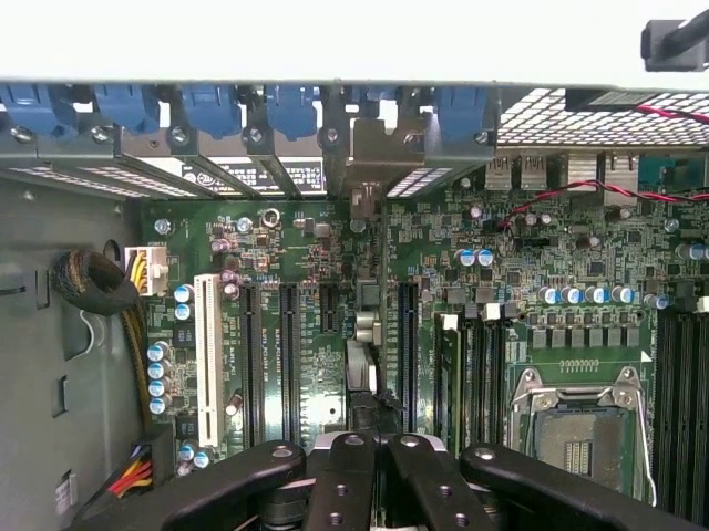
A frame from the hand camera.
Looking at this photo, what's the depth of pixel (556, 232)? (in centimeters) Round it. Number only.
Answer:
23
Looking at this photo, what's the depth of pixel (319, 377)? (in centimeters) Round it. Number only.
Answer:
23
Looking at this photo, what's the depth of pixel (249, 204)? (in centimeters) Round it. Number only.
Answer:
22
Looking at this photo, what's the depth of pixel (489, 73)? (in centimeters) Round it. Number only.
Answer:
8
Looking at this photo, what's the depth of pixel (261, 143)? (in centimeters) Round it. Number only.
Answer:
12
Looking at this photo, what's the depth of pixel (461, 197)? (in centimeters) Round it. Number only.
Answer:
23
